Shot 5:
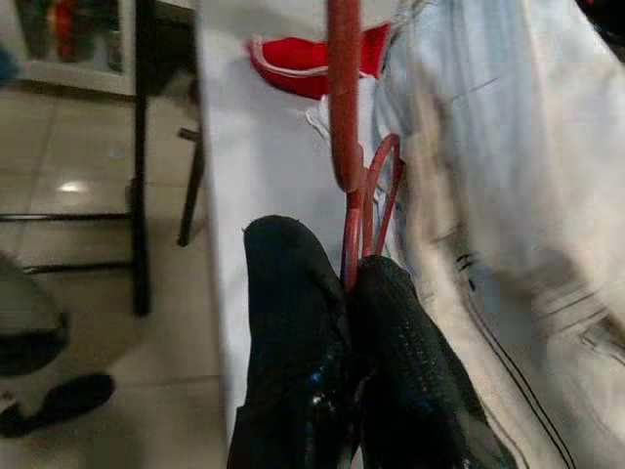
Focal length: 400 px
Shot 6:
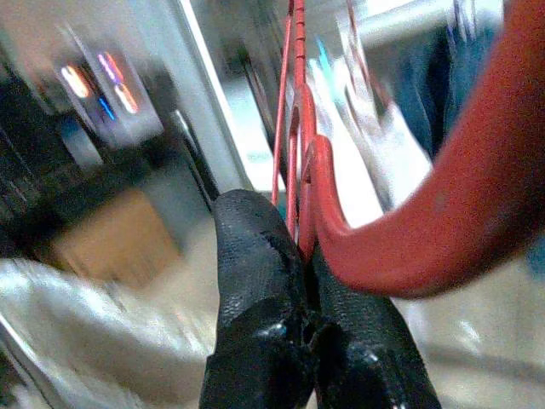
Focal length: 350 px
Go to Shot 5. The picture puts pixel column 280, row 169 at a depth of 27.5 cm.
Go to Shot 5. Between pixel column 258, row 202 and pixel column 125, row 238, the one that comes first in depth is pixel column 258, row 202.
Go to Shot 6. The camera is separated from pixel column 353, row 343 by 6.0 cm.
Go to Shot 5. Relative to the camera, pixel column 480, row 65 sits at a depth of 20.0 cm.
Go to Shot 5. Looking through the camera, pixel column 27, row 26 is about 101.1 cm away.
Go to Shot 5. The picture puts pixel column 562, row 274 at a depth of 16.0 cm.
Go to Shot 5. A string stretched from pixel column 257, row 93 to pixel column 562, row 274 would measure 24.9 cm.
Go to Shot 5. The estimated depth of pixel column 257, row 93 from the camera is 31.8 cm.
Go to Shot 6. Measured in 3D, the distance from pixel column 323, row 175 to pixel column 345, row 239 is 1.6 cm.
